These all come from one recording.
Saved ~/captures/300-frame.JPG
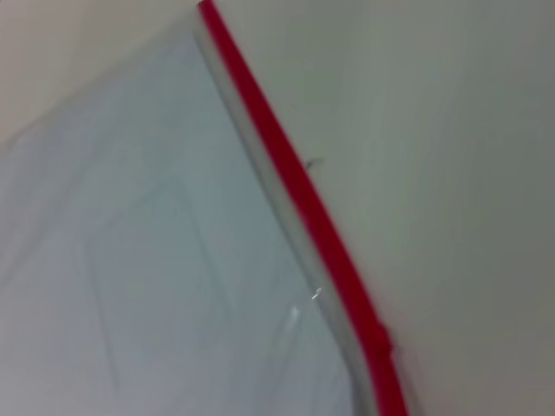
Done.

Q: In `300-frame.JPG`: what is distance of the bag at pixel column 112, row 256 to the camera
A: 0.317 m
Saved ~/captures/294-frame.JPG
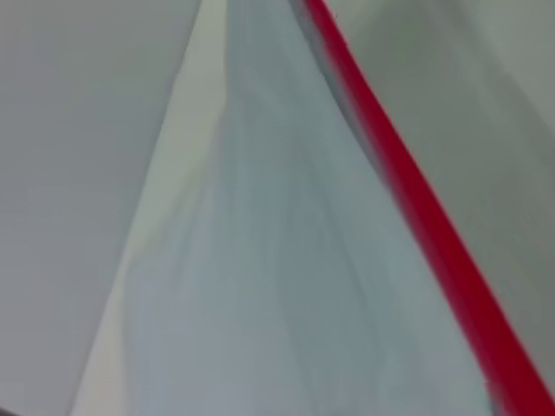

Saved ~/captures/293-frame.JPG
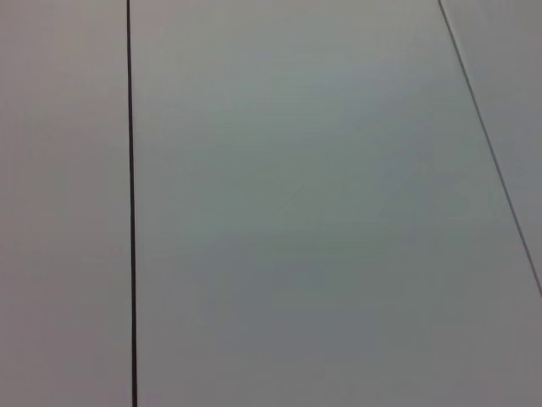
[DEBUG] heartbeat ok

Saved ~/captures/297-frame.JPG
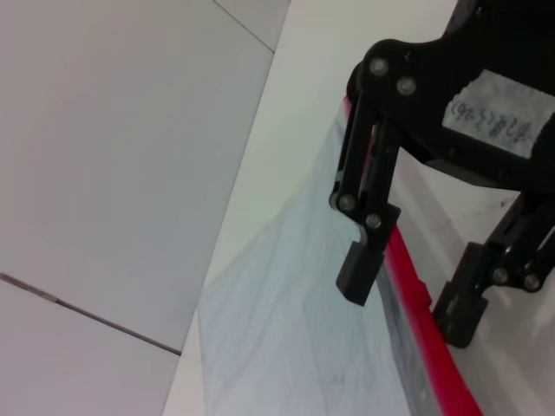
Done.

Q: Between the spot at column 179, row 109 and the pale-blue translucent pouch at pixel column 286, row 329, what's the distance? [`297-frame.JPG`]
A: 0.253 m
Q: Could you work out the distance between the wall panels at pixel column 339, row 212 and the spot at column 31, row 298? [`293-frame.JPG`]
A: 0.279 m
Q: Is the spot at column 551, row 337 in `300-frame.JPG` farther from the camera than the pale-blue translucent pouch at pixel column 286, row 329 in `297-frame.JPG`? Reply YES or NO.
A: NO
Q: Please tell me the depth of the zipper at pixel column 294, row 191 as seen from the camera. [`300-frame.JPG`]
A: 0.284 m
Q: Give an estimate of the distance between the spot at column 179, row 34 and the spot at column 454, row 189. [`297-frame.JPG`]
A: 0.340 m
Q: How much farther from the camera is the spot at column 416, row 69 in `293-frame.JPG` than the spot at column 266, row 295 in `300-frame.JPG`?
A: 0.326 m
